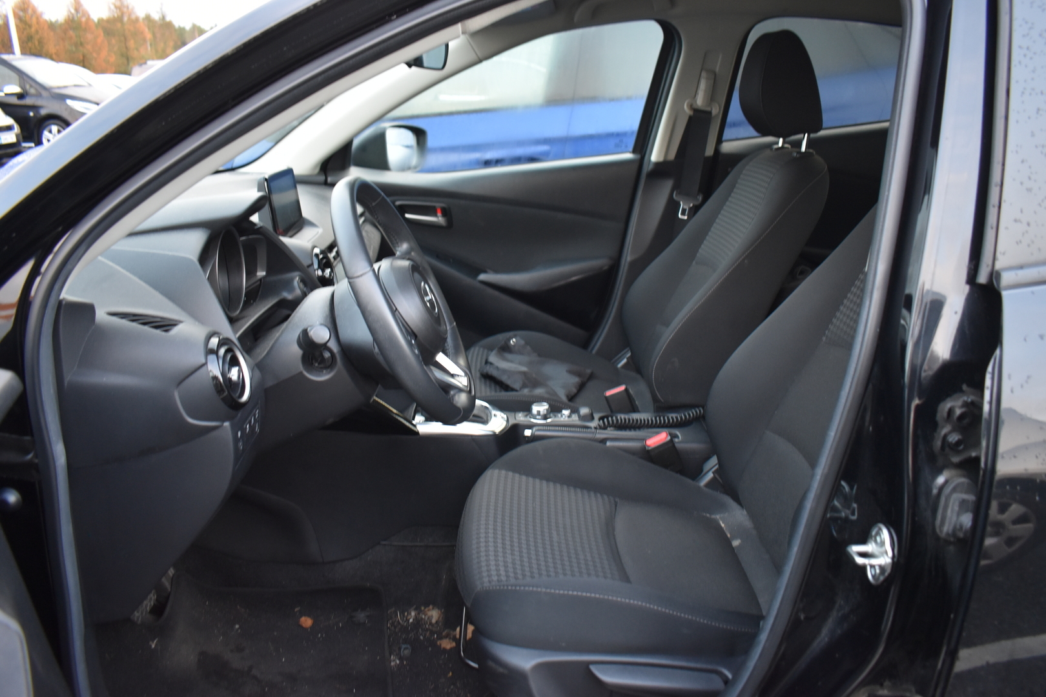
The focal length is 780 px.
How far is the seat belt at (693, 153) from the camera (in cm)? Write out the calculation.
Endpoints: (705, 69), (688, 218)
Physical span ≈ 38.0 cm
Span in the image = √((705 - 688)² + (218 - 69)²) = 150 px
Distance from the camera = focal length × physical span / span in the image = 780 × 38.0 / 150 = 197.6 cm
